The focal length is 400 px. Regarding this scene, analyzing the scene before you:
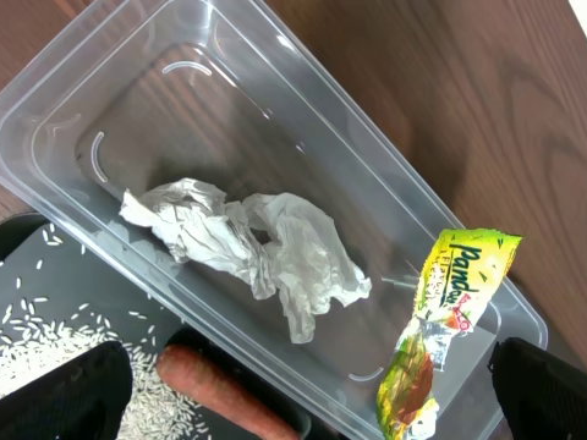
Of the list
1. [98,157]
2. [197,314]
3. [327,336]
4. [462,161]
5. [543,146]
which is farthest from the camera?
[543,146]

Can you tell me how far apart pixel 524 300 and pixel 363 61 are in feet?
0.676

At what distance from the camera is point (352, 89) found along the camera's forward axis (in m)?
0.305

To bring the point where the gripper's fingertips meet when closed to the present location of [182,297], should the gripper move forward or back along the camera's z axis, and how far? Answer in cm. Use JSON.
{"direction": "forward", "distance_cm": 10.8}

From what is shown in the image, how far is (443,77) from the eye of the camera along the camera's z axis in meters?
0.327

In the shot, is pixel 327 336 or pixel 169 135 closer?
pixel 169 135

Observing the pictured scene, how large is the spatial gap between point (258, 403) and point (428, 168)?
229 millimetres

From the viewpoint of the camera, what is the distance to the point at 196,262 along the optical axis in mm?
275

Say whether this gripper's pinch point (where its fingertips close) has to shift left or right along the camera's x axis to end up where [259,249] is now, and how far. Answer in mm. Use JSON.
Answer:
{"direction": "left", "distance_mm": 23}

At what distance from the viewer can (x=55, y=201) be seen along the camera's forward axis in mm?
169

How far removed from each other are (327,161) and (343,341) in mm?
146

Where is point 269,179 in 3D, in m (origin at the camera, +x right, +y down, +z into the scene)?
(-0.017, -0.030, 0.291)

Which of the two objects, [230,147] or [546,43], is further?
[546,43]

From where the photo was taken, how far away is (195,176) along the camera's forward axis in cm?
27.4

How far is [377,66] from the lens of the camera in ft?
1.012

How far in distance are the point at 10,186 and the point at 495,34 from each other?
371 millimetres

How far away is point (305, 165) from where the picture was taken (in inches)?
11.74

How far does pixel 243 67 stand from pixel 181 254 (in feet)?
0.435

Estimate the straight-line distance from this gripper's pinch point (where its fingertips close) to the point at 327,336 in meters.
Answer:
0.232

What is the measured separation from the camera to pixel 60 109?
231 millimetres

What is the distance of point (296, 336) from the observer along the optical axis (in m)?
0.272

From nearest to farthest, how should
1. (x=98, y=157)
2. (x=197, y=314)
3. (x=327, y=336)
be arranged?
(x=197, y=314) < (x=98, y=157) < (x=327, y=336)

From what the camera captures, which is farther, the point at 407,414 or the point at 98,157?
the point at 98,157

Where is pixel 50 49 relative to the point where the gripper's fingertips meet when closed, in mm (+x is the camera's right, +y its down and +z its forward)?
(-99, -102, 66)

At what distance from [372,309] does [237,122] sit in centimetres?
18.3

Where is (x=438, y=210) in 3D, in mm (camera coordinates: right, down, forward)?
(83, -5, 225)

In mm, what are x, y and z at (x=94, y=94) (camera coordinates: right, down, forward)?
(-120, -75, 242)
